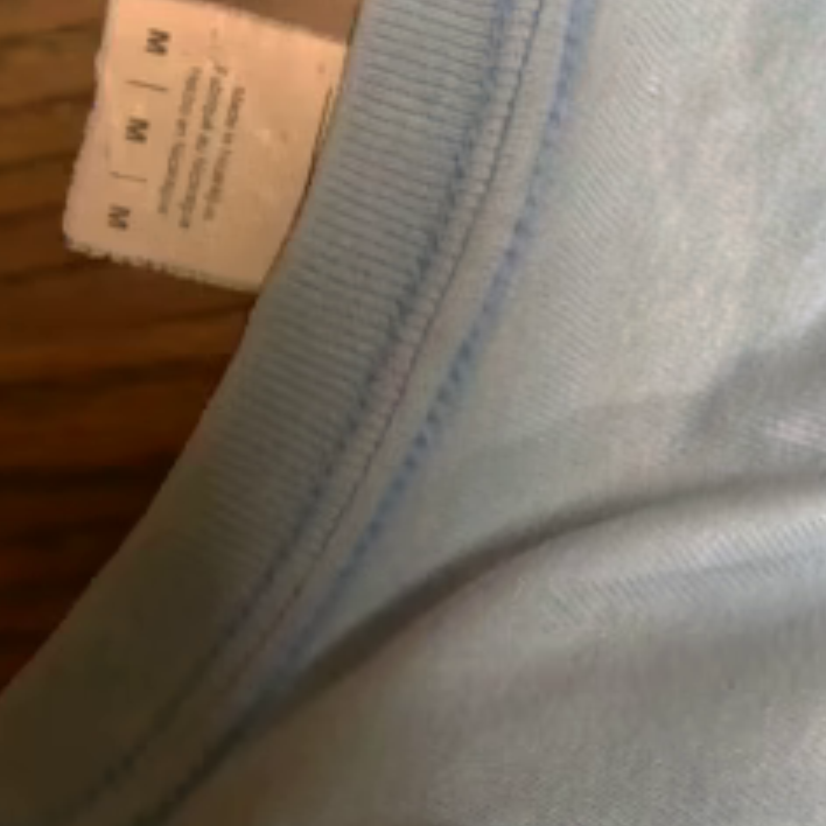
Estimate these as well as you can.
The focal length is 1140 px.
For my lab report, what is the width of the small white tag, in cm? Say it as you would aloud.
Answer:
two centimetres
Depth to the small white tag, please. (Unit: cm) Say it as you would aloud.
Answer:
eleven centimetres
